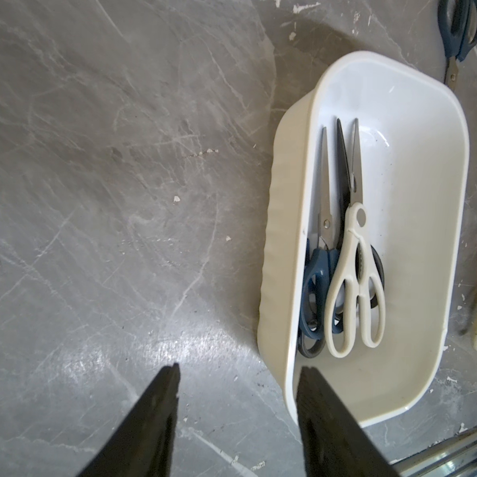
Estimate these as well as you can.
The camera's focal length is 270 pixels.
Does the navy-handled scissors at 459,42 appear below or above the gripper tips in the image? Above.
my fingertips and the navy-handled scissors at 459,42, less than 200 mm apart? No.
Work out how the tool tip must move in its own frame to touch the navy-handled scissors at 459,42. 245 mm right, 129 mm up, 283 mm forward.
